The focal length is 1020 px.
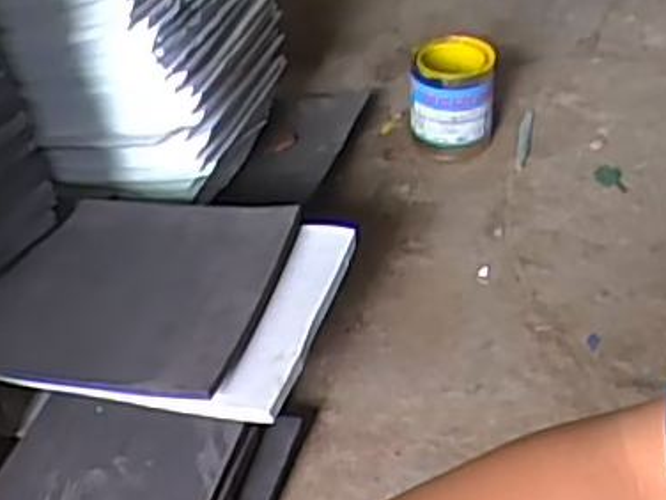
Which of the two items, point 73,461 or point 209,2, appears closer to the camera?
point 73,461

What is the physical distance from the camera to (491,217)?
127.5cm

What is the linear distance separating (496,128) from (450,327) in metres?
0.452

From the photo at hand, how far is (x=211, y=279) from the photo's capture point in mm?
1029

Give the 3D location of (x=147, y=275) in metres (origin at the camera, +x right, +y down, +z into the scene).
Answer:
(-0.185, 0.026, 1.038)

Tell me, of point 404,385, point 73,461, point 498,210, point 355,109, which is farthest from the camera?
point 355,109

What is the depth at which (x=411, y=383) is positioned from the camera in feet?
3.428

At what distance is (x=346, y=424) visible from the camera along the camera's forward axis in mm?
1015

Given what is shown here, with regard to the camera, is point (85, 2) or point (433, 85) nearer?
point (85, 2)

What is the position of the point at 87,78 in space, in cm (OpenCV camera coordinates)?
(-28.0, -19.6, 118.5)

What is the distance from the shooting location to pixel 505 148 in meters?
1.421

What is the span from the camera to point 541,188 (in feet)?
4.305

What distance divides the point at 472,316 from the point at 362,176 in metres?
0.350

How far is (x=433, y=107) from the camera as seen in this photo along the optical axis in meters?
1.353

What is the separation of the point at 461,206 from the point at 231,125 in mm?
309

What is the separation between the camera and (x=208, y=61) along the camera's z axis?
1238mm

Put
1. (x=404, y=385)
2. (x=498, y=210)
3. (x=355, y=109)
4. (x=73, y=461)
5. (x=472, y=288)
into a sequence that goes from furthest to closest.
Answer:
1. (x=355, y=109)
2. (x=498, y=210)
3. (x=472, y=288)
4. (x=404, y=385)
5. (x=73, y=461)

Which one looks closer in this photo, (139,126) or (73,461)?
(73,461)

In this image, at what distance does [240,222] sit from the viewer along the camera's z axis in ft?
3.499

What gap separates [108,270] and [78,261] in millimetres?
32

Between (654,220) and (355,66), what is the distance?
0.630 m

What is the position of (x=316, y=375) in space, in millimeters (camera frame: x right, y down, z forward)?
(-17, 129, 1061)

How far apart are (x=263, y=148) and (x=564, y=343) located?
49.5cm
